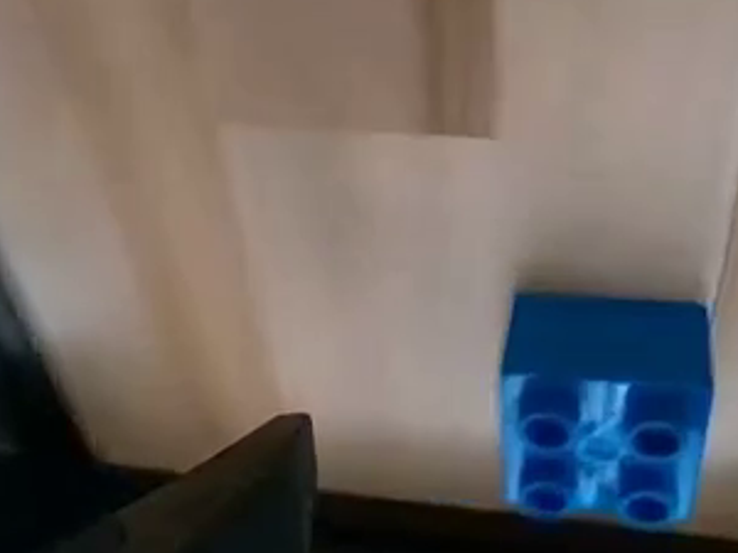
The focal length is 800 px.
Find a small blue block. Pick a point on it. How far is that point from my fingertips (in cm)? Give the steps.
Where the fingertips would meet: pixel (545, 445), depth ≈ 10.9 cm
Small blue block: pixel (606, 369), depth ≈ 11.9 cm
Ahead = object depth - fingertip depth = 11.9 - 10.9 = 1.0 cm
Right of the fingertips ≈ 1.0 cm
Down from the fingertips ≈ -0.9 cm
Distance = √(ahead² + right² + down²) = √(1.0² + 1.0² + (-0.9)²) = 1.7 cm
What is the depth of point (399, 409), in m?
0.15
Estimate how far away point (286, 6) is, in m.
0.11
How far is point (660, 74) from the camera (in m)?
0.10
